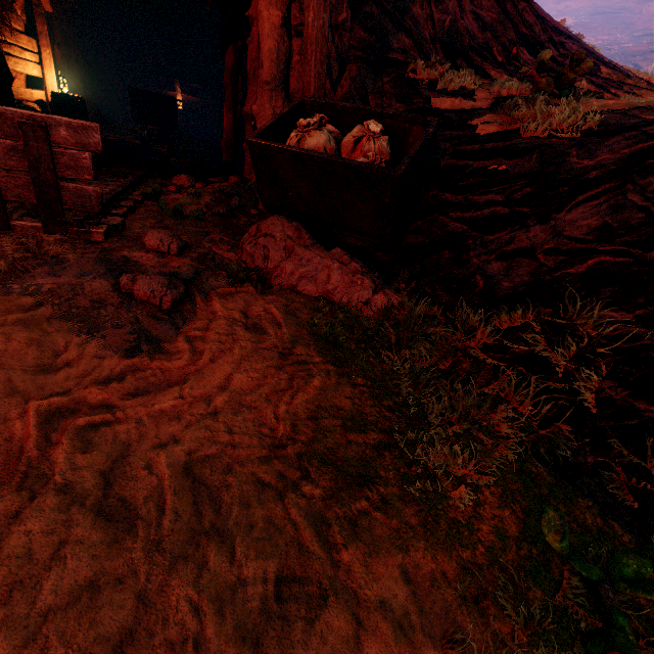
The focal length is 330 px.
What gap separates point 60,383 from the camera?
72.3 inches

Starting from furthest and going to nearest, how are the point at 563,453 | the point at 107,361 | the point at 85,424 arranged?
the point at 107,361 → the point at 563,453 → the point at 85,424

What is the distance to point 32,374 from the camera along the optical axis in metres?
1.82

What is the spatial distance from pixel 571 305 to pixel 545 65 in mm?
4196

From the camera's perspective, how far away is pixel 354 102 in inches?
193

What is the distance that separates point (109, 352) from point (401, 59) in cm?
597

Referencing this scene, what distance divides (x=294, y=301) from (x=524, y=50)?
706cm

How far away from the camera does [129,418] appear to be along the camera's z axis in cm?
177

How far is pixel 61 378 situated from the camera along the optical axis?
6.10 ft

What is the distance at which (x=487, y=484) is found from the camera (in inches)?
68.5

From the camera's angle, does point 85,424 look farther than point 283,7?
No

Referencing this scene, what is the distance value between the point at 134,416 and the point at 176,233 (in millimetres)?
2318

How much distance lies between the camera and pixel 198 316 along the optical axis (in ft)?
8.32

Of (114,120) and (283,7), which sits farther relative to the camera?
(114,120)

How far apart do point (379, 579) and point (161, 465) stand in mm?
1098

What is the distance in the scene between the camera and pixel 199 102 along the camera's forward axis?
1959 centimetres

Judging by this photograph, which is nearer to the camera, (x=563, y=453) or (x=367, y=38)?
(x=563, y=453)

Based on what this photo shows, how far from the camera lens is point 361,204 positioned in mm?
2902

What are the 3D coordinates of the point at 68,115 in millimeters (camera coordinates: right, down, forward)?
(-5973, -4885, 7570)

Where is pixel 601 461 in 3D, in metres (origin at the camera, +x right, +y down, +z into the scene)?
(1.55, 0.76, 1.84)

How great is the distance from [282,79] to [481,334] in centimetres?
436

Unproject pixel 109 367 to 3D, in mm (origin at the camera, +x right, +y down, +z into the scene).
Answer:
(-1336, 248, 2012)

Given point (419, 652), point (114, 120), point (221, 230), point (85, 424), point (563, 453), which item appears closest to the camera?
point (419, 652)
